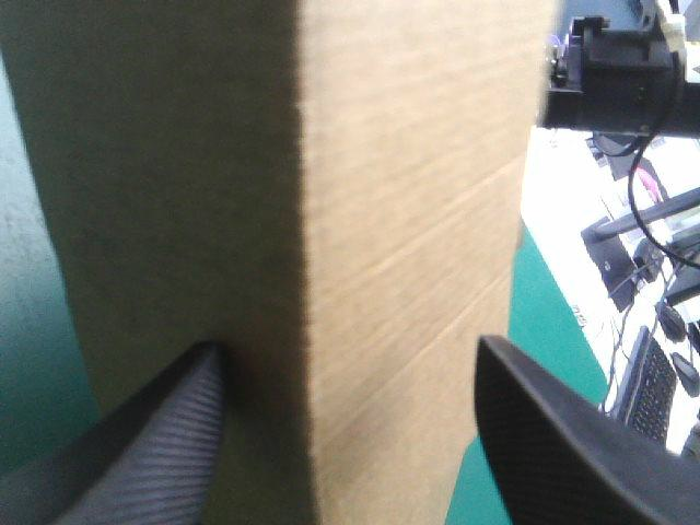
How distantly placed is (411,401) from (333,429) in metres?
0.040

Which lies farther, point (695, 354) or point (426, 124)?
point (695, 354)

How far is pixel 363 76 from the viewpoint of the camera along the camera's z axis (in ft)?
0.326

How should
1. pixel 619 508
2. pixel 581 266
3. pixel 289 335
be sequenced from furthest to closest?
pixel 581 266
pixel 289 335
pixel 619 508

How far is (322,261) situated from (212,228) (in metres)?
0.025

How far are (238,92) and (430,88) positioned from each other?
0.046m

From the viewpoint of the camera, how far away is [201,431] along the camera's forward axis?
102mm

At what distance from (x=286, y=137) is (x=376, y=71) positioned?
0.024 meters

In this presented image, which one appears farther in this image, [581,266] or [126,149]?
[581,266]

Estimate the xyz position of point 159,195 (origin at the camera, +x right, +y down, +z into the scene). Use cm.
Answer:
(-4.0, -0.9, 11.7)

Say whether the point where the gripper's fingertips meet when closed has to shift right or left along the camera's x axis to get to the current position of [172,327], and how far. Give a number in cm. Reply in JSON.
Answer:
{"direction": "left", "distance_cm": 4.4}

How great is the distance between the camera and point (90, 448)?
7.6cm

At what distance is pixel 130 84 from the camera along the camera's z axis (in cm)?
11.1

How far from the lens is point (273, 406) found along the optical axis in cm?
11.8

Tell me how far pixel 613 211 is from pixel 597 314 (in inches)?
13.11

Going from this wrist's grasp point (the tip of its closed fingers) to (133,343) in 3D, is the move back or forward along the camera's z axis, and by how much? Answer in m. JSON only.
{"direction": "forward", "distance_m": 0.029}

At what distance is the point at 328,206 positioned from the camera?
100mm

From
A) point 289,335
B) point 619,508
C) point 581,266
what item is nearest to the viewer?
point 619,508

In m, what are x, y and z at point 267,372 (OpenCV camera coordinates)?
(-0.017, 0.029, 0.115)

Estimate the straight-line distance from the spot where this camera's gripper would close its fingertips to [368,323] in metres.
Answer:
0.012

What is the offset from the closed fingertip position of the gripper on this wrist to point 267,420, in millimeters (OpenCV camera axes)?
(-19, 10, 2)

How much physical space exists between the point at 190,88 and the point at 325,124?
2.7 centimetres

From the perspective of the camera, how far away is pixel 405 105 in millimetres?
114

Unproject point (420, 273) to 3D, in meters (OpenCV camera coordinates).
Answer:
(0.019, 0.010, 0.140)

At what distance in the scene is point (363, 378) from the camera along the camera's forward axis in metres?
0.128

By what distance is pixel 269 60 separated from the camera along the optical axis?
0.088 metres

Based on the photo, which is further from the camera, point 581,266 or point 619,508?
point 581,266
